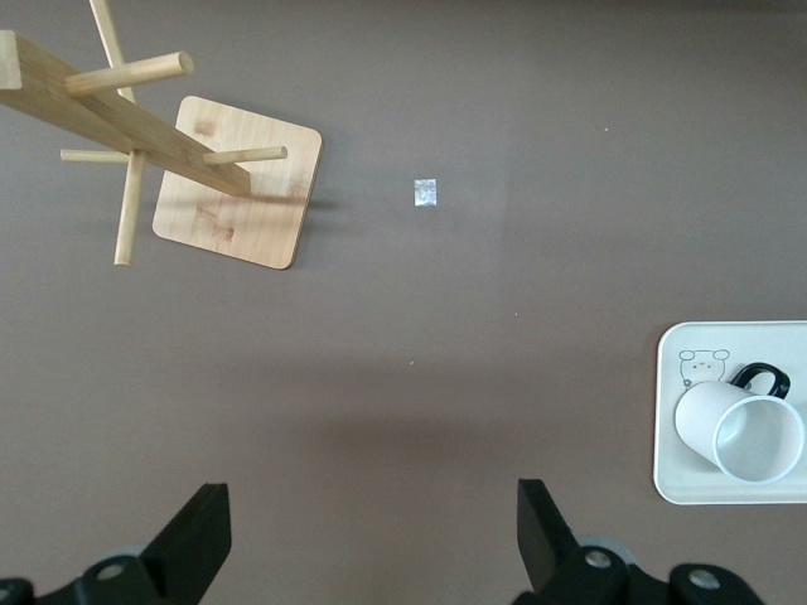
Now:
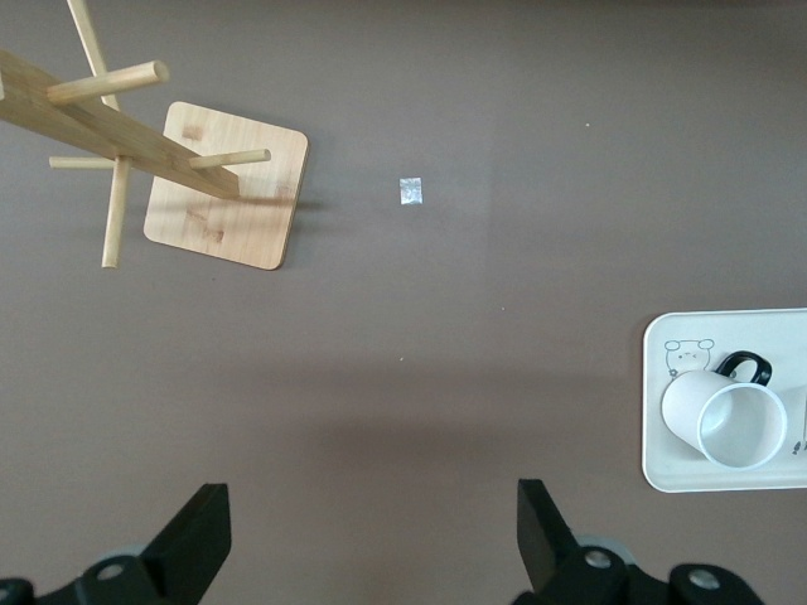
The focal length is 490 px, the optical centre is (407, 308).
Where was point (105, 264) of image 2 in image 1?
[117, 261]
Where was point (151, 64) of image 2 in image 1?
[176, 56]
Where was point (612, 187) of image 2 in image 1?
[629, 192]
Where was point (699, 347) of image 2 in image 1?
[714, 357]
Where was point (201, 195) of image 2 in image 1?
[211, 192]
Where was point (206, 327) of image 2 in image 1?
[213, 325]
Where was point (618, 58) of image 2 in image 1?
[639, 62]
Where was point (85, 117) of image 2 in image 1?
[101, 109]
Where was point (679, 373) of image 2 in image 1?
[693, 383]
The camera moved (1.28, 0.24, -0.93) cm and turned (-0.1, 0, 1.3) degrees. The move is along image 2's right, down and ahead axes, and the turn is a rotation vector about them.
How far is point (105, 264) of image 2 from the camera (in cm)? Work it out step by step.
In image 1: (117, 261)
Lens distortion: small
Corrected for the turn = (117, 261) rotated by (0.1, 0, -1.3) degrees = (116, 267)
Shift in x = 116 - 105 = 11 px
Pixels from centre = 116 - 407 = -291 px
Depth = (focal length × move right - pixels from centre × move ahead) / shift = (490 × 1.28 - (-291) × (-0.93)) / 11 = (627.2 - 270.63) / 11 = 356.57 / 11 = 32.4 cm
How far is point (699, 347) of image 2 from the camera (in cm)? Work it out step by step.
In image 1: (714, 357)
Lens distortion: small
Corrected for the turn = (714, 357) rotated by (0.1, 0, -1.3) degrees = (715, 349)
Shift in x = 715 - 699 = 16 px
Pixels from centre = 715 - 407 = 308 px
Depth = (focal length × move right - pixels from centre × move ahead) / shift = (490 × 1.28 - 308 × (-0.93)) / 16 = (627.2 - (-286.44)) / 16 = 913.64 / 16 = 57.1 cm
